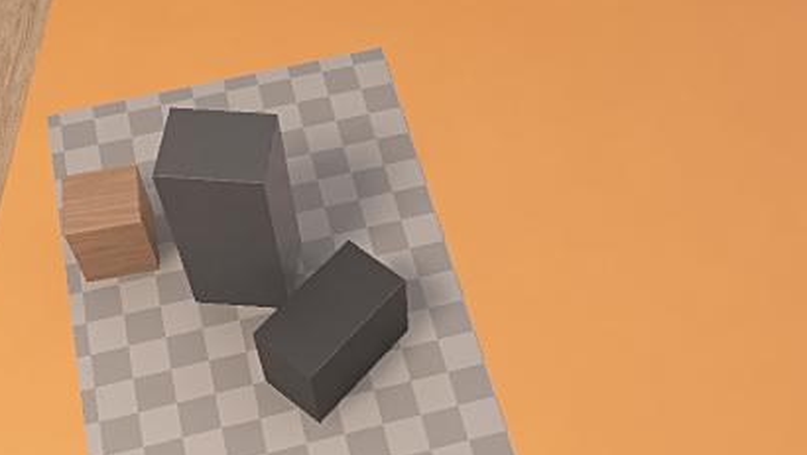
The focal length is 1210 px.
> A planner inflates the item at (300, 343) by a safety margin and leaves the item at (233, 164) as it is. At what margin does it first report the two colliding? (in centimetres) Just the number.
2.9
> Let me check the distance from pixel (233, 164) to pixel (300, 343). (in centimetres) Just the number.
13.9
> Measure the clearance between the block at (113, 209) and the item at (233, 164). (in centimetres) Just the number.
3.5
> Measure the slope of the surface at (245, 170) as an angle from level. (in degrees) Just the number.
1
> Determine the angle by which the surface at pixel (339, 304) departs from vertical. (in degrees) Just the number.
90
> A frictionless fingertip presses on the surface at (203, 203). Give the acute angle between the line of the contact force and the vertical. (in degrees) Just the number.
90
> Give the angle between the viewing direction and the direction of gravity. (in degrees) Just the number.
34
